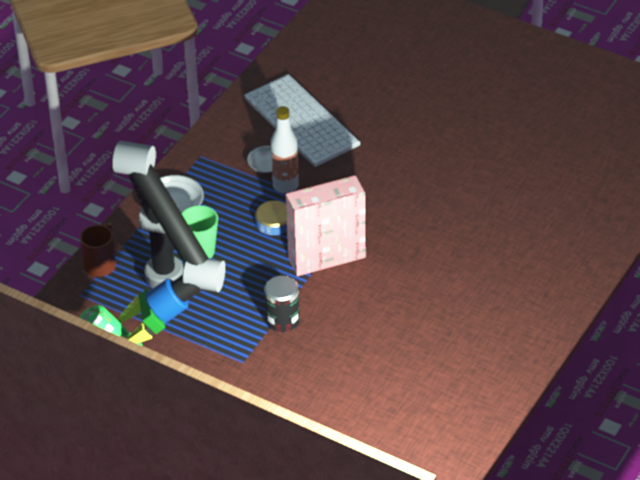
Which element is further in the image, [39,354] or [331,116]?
[331,116]

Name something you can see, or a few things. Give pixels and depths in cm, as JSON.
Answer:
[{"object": "box", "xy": [326, 225], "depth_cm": 508.7}, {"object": "mug", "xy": [98, 250], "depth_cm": 511.8}]

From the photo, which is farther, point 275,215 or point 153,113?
point 153,113

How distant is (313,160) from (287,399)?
2.399 feet

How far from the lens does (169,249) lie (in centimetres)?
508.1

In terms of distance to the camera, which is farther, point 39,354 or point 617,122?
point 617,122

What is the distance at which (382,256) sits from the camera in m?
5.206

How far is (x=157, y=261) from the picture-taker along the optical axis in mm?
5100

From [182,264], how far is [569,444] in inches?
44.30

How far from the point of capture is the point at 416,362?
497.8 cm

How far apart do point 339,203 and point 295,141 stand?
0.278 metres

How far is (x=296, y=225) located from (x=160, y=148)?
56.28 inches

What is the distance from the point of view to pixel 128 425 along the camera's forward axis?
15.937ft

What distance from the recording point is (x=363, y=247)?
517.8 cm

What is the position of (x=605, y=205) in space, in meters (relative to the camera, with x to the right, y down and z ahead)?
(0.658, -0.079, 5.309)

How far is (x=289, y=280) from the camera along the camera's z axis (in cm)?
500.4

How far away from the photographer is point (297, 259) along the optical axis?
512.9cm

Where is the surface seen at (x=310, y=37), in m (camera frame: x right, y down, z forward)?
(-0.024, -0.505, 5.752)
